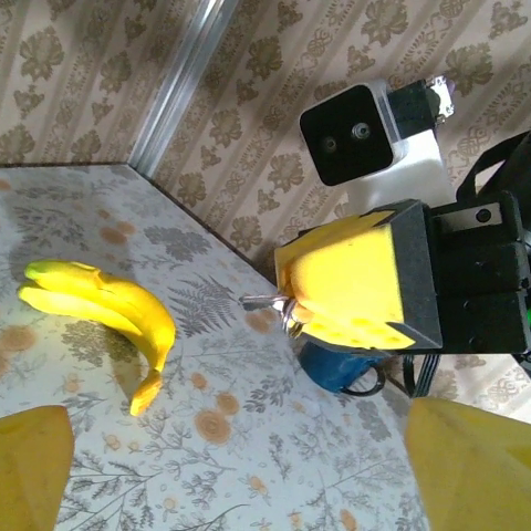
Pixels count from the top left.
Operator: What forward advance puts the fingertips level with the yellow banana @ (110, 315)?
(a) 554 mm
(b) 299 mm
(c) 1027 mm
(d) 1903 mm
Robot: b
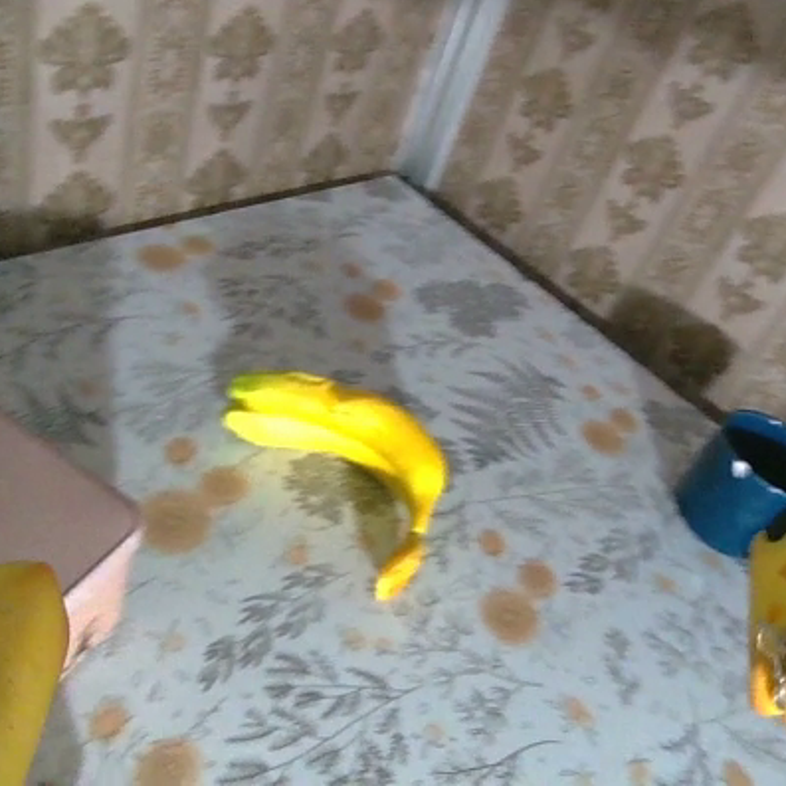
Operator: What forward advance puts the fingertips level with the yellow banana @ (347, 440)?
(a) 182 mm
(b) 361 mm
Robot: b
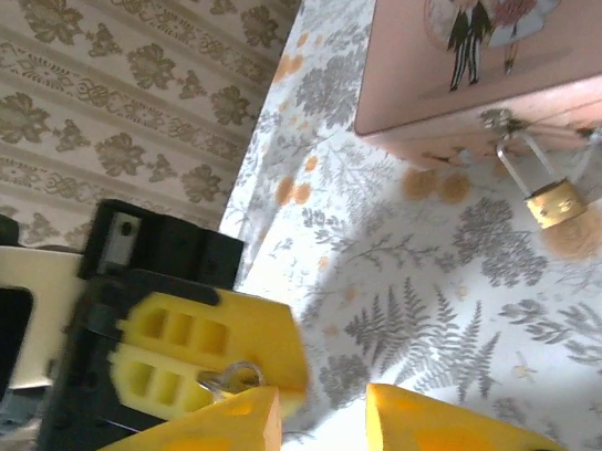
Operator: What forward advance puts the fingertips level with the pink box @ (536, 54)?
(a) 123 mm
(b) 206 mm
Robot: b
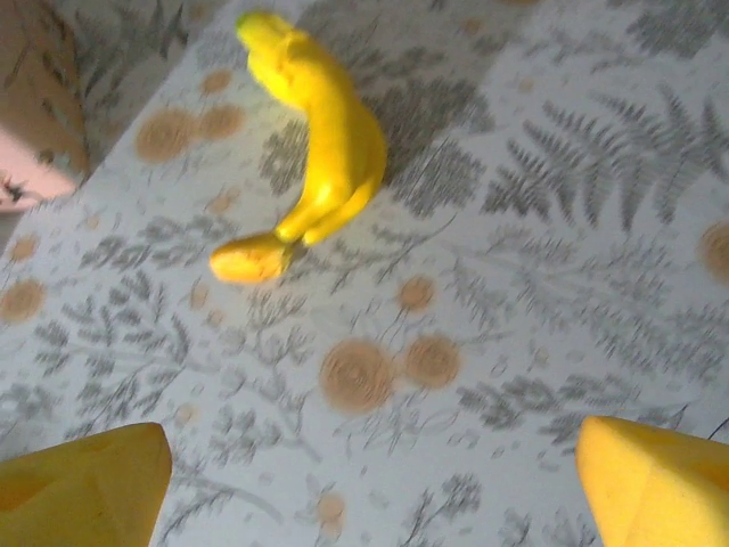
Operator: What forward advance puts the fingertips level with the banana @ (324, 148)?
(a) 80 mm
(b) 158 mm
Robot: b
